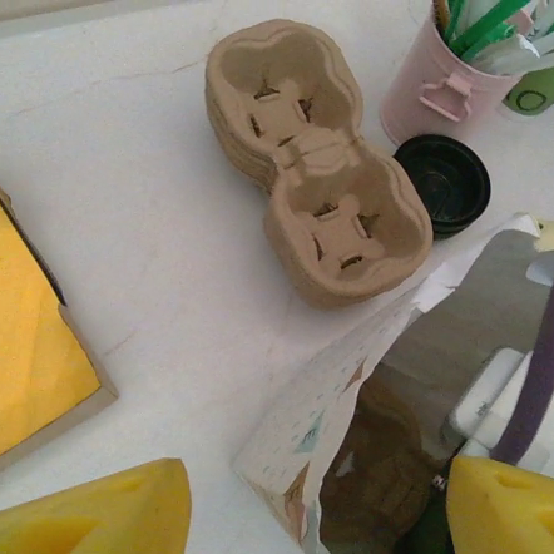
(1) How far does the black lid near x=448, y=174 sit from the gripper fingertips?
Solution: roughly 0.393 m
